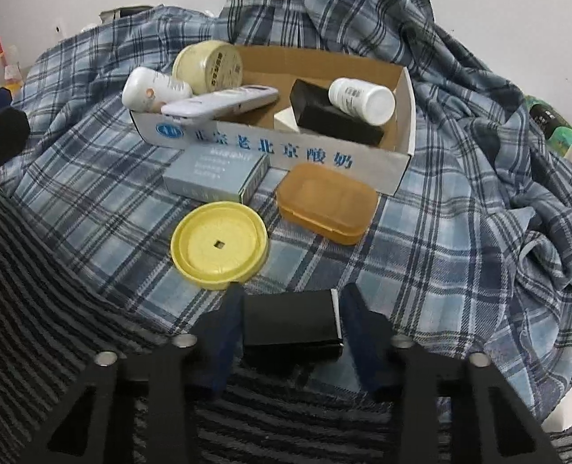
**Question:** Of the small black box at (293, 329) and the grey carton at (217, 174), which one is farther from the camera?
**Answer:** The grey carton.

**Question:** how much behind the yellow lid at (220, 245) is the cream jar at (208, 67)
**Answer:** ~5 centimeters.

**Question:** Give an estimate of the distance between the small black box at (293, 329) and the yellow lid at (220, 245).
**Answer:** ~8 centimeters.

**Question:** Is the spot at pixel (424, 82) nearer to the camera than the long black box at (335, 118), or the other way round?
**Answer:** The long black box at (335, 118).

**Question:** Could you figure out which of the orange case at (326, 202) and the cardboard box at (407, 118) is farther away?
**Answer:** The cardboard box.

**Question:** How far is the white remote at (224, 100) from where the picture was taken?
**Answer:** ~19 centimeters.

